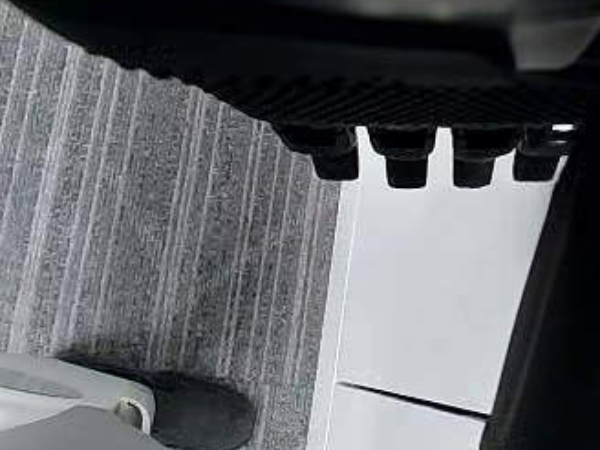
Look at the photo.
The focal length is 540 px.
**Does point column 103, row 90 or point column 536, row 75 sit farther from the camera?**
Point column 103, row 90

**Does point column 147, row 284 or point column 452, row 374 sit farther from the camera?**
Point column 147, row 284

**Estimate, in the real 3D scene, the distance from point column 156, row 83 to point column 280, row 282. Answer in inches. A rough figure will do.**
Approximately 9 inches

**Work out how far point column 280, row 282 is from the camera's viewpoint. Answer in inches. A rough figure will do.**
Approximately 23 inches

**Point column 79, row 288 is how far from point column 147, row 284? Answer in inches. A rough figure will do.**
Approximately 2 inches

